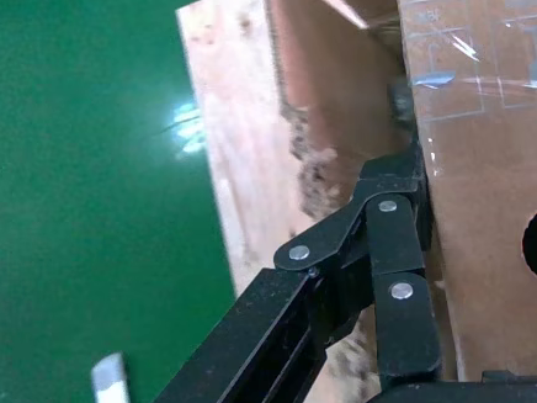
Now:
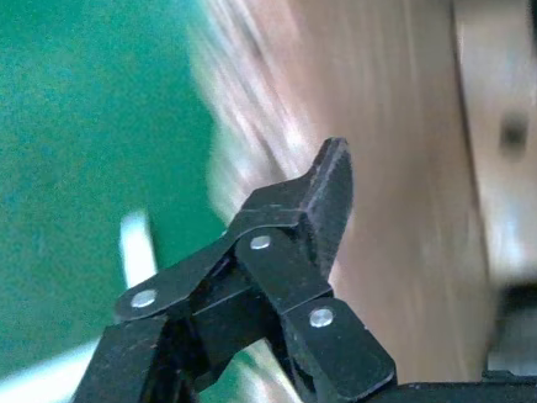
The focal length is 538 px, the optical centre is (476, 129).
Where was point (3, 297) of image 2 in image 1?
out of view
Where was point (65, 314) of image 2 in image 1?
out of view
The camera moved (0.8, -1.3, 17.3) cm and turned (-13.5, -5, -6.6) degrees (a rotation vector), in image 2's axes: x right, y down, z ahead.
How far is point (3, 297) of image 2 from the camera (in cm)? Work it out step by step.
Same point in image 1: out of view, so can't triangulate
Estimated depth ≈ 43.5 cm
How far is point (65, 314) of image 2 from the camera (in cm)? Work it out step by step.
Same point in image 1: out of view, so can't triangulate
Estimated depth ≈ 42.4 cm
